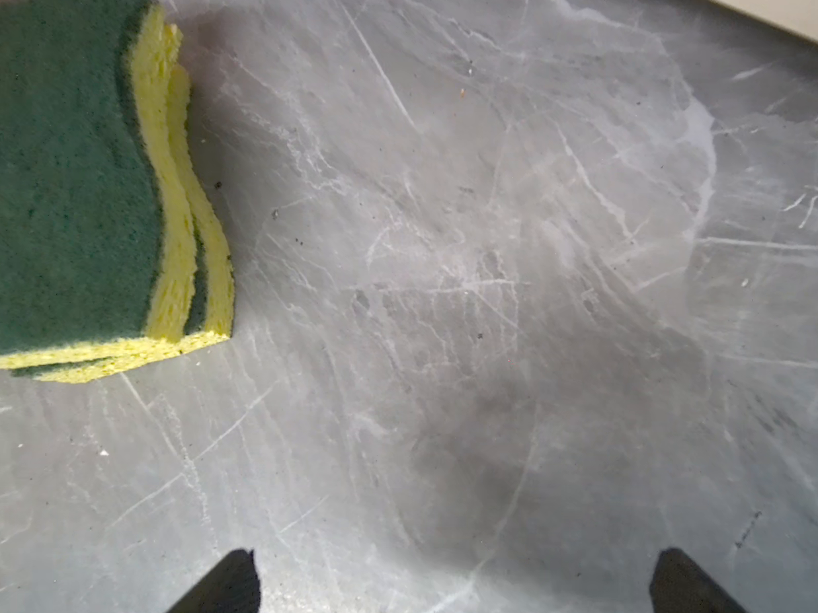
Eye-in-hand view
**Question:** Along the gripper's forward direction, how far do the fingertips have left to the green-topped sponge seen at [63, 206], in metres? Just the number.
**Answer:** 0.068

**Question:** Say whether the green-topped sponge seen at [63, 206] is left of the gripper.
**Answer:** yes

